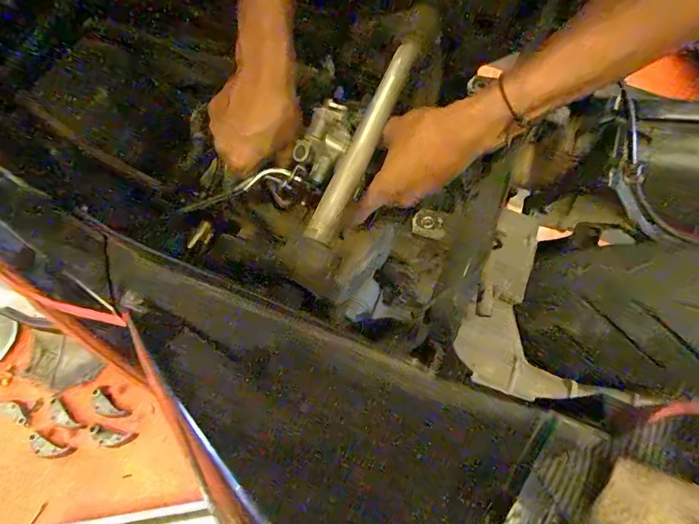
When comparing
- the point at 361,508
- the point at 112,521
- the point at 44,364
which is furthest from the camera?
the point at 44,364

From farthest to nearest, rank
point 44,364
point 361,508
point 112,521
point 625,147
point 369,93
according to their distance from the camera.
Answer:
1. point 44,364
2. point 112,521
3. point 625,147
4. point 369,93
5. point 361,508

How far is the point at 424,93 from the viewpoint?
42.9 cm

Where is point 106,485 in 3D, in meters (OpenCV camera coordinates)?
(-0.466, 0.430, 0.808)

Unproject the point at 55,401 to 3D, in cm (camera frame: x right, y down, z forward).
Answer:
(-60.1, 28.5, 85.9)

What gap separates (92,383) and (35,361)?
0.12 m

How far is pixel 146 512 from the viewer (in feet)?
2.56

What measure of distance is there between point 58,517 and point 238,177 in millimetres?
813

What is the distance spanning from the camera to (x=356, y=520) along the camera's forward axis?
188 mm

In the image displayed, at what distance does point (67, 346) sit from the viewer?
2.712 ft

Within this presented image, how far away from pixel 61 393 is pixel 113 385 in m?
0.11

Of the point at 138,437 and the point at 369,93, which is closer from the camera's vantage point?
the point at 369,93

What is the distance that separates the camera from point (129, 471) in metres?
0.82

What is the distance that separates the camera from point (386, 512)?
185mm

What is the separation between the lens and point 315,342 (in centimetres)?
24.6

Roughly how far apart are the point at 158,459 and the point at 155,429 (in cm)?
5.8

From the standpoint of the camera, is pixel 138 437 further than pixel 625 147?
Yes

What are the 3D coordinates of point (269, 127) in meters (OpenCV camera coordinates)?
(-0.069, -0.117, 0.366)

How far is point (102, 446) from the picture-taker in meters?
0.82

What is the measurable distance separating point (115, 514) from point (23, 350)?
1.317 feet

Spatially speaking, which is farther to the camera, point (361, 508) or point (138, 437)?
point (138, 437)

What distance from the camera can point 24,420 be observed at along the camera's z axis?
0.85 metres

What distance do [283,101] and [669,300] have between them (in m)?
0.60
